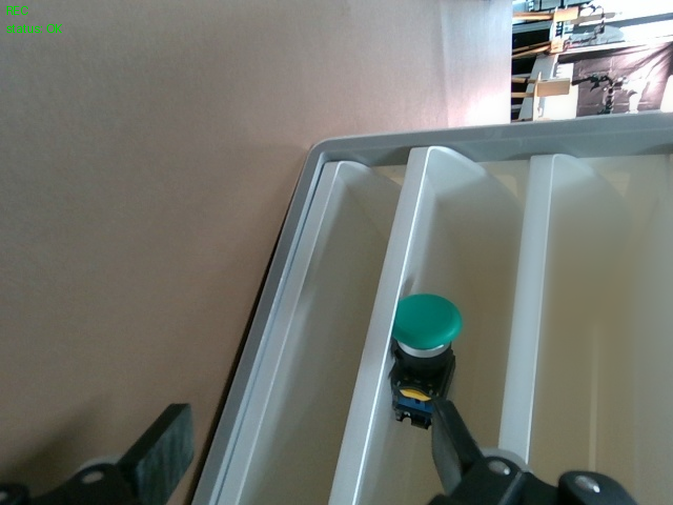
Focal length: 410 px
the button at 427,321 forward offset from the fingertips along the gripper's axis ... 0.05 m
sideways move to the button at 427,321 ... Right: 0.06 m
